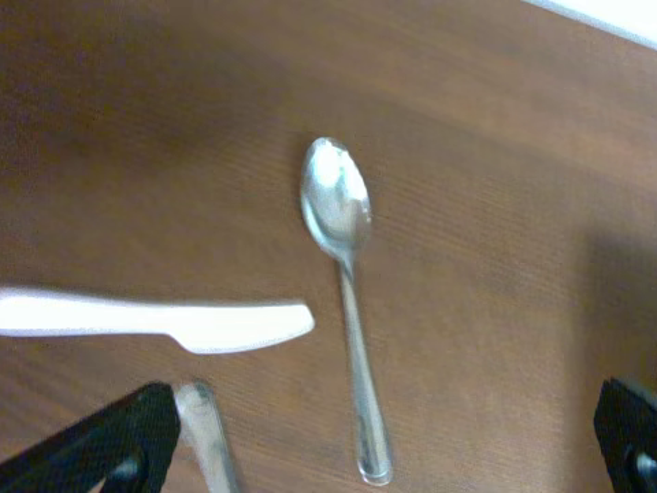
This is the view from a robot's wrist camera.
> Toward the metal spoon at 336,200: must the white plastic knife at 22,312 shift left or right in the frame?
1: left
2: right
2
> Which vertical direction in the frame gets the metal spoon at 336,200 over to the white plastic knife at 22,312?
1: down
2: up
1
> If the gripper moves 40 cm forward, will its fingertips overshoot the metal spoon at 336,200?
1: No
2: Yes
2
